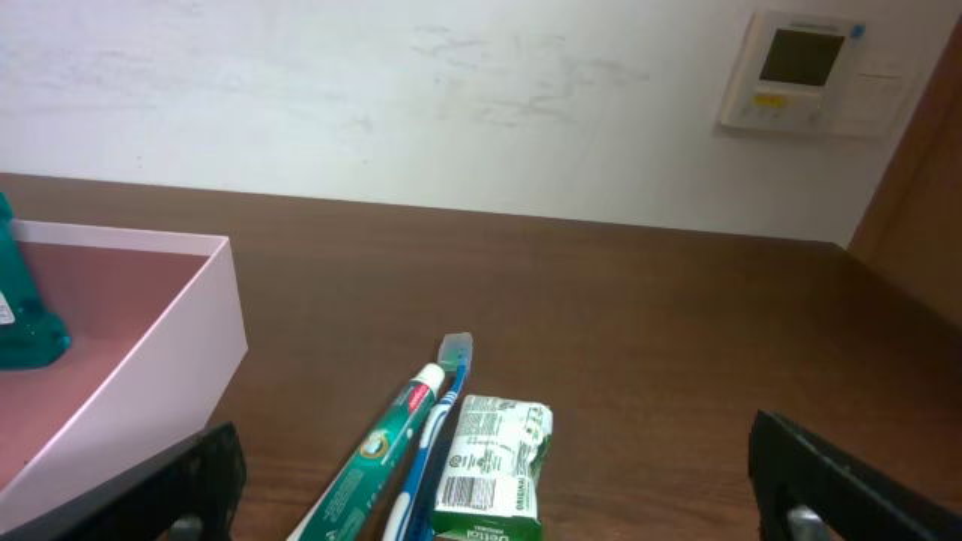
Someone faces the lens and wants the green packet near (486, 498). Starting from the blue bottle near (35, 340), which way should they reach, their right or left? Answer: left
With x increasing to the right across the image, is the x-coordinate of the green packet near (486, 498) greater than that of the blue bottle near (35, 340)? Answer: yes
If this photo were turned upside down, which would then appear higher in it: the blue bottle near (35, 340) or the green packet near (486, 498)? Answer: the green packet
